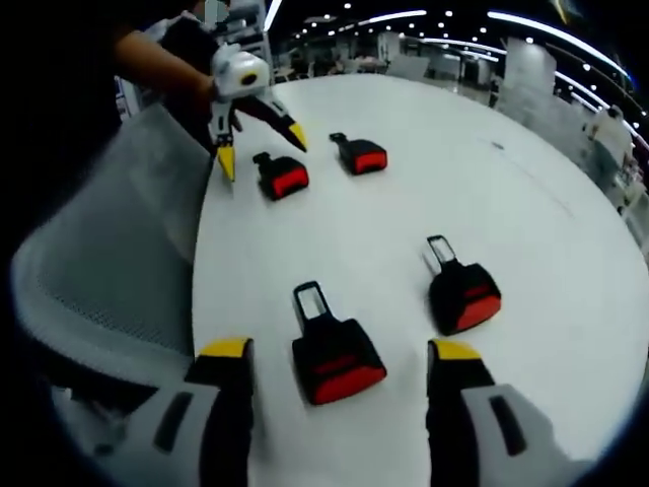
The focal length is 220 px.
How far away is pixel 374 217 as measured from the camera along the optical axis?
0.700 feet

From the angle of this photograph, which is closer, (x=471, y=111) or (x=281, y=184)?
(x=281, y=184)

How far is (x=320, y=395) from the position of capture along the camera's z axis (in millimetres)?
98

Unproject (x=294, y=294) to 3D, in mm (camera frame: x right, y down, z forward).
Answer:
(-28, 34, 156)

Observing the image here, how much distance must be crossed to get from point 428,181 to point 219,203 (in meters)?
0.279

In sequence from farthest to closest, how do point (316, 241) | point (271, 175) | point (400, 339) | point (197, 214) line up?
point (197, 214) → point (271, 175) → point (316, 241) → point (400, 339)

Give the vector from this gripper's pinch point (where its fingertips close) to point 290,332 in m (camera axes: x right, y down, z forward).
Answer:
(-0.034, -0.002, 0.021)

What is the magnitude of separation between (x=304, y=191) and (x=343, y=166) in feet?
0.239

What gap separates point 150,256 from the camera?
0.541ft

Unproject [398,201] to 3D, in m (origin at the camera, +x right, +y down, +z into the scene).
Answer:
(0.074, -0.054, 0.228)

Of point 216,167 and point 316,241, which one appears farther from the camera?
point 216,167

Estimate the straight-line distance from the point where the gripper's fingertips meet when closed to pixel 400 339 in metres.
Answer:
0.045

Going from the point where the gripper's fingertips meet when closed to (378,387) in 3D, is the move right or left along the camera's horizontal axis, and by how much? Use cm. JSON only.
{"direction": "right", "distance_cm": 2.6}

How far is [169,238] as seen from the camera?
0.676ft

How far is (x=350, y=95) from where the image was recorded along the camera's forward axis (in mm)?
633

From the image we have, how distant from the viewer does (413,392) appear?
111 mm

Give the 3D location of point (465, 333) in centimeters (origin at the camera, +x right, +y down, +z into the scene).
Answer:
(10.1, 6.3, 13.0)

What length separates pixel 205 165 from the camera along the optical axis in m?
0.342

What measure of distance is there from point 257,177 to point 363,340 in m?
0.267

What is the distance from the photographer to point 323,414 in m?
0.107

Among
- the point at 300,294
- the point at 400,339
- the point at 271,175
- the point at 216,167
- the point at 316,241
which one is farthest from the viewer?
the point at 216,167

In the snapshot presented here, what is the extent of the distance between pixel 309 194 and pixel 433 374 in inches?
8.70

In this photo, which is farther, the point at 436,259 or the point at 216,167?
the point at 216,167

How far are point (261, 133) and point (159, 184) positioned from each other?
28.4cm

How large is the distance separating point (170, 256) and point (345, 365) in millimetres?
221

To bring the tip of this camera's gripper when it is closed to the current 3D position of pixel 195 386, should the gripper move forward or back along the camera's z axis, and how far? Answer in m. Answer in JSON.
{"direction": "back", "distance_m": 0.068}

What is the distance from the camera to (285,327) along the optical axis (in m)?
0.149
